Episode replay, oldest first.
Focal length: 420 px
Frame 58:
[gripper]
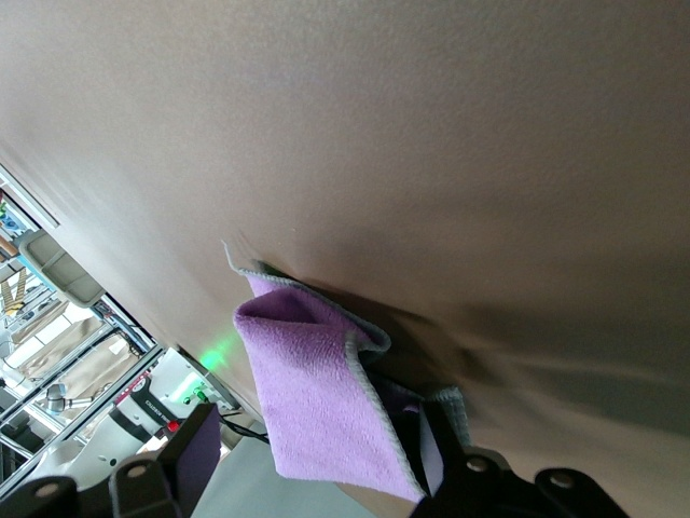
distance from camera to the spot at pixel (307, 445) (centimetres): 21.5
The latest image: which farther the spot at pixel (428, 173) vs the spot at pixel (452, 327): spot at pixel (452, 327)
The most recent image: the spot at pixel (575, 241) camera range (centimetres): 9.8
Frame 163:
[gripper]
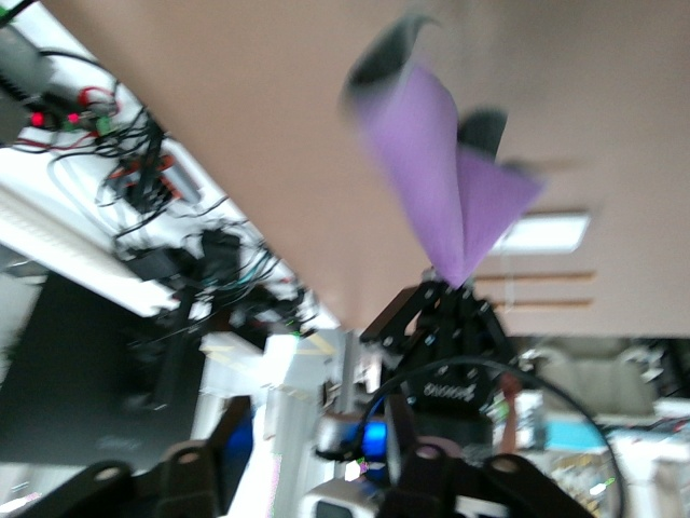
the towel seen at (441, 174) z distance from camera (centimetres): 28.3
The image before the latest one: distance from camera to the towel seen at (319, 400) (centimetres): 19.2
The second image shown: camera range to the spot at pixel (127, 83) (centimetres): 49.4
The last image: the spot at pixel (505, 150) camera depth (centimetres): 53.6
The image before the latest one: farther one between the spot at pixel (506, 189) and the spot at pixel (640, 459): spot at pixel (640, 459)
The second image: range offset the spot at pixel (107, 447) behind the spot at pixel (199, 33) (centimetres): 38.4
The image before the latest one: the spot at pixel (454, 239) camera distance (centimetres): 12.4
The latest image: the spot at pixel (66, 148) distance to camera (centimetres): 62.5
